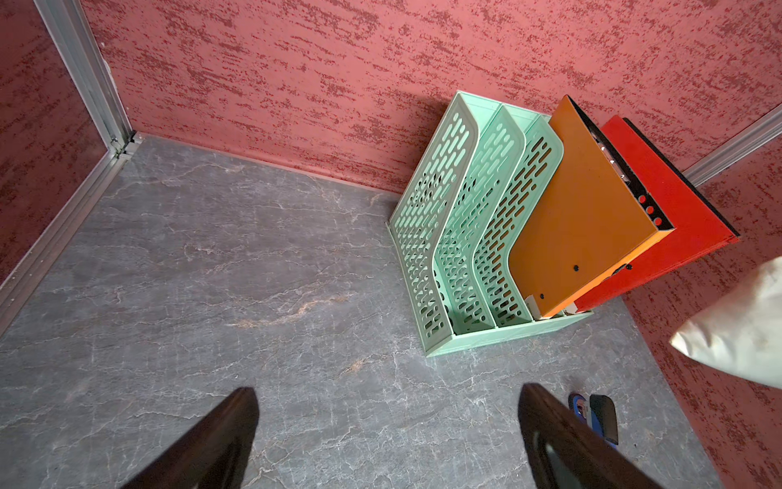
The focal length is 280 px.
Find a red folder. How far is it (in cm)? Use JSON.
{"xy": [704, 233], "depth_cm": 33.2}
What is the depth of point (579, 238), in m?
0.371
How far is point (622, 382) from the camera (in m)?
0.567
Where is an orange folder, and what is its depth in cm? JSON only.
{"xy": [596, 221], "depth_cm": 34.5}
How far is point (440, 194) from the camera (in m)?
0.406
